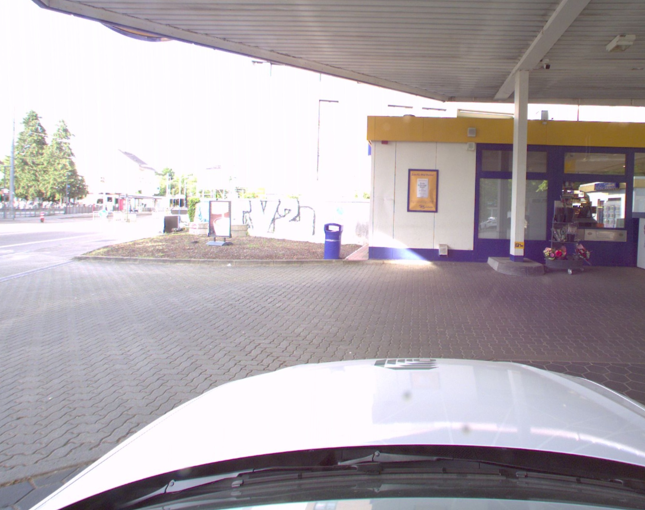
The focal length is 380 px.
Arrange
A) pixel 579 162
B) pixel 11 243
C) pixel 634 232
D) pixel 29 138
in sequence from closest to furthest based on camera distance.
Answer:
pixel 634 232 < pixel 579 162 < pixel 11 243 < pixel 29 138

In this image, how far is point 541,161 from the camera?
8183 millimetres

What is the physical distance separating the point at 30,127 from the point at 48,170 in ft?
26.3

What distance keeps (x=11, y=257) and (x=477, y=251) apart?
14.8 m

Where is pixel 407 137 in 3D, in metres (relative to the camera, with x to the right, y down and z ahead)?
(2.10, -2.81, 8.75)

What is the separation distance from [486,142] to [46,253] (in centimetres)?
1574

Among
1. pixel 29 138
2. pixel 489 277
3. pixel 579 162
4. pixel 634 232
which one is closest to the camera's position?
pixel 489 277

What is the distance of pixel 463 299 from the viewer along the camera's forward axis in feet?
19.3

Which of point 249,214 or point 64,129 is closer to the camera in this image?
point 249,214

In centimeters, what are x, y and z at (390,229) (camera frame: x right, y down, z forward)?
(174, -62, 923)

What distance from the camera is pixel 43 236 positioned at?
22428 mm

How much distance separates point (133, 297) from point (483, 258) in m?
7.27

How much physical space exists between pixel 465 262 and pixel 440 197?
169 cm

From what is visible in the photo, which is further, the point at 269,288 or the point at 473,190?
the point at 473,190

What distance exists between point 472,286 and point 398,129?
436 centimetres

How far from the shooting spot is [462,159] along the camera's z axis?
28.2ft

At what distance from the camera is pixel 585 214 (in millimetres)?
9369

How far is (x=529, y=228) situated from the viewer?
8453mm

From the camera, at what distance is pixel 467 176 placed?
861 centimetres

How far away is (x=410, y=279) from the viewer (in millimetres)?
7295

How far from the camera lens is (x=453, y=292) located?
629 cm

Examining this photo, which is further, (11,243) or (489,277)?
(11,243)

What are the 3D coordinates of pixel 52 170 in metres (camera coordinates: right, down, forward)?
(-43.80, -14.46, 72.83)
